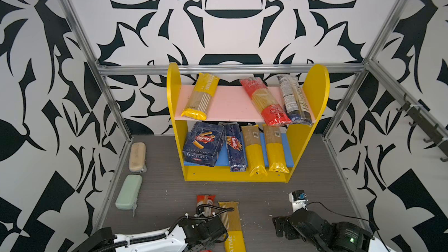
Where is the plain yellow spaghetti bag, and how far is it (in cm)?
(252, 136), 99.1 cm
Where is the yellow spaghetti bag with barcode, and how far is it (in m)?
(272, 133), 1.004 m
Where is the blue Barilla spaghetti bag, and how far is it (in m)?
(236, 150), 0.927 m
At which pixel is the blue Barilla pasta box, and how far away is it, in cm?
(202, 143), 91.7 cm
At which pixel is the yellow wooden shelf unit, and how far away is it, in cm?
(233, 143), 94.4 cm
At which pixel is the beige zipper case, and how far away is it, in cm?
(138, 159), 107.3 cm
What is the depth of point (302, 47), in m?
0.888
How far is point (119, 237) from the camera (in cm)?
45.9
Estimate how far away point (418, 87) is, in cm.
71.1
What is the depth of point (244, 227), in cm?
88.9
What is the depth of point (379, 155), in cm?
87.5
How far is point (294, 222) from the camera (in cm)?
53.5
